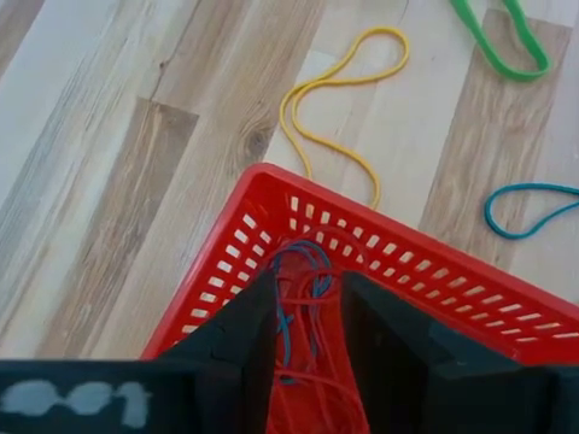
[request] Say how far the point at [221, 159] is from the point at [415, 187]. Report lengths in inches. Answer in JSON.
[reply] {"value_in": 4.1}
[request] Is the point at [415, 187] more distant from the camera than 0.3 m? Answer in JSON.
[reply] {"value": false}
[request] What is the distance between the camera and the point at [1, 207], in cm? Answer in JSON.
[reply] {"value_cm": 21.4}
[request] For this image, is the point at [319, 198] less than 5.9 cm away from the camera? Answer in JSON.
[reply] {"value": false}
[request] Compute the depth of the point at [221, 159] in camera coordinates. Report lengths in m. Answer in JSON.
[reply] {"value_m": 0.214}
